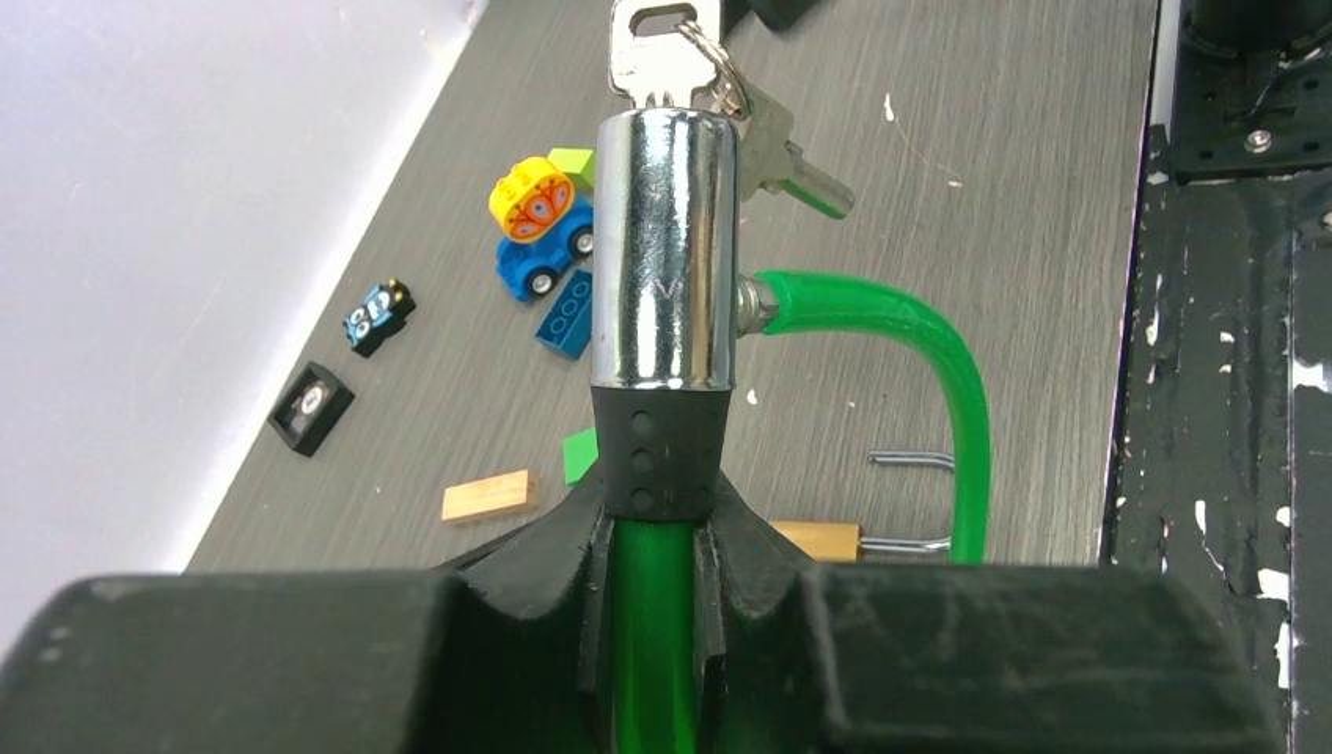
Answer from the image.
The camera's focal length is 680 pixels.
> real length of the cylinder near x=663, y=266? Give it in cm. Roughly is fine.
Around 4 cm long.
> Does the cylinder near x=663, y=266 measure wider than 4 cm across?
no
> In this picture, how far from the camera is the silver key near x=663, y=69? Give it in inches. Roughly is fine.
I'd say 4 in.
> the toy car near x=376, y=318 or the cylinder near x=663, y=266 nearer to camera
I'd say the cylinder.
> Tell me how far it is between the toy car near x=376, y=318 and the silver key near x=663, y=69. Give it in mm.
They're about 588 mm apart.
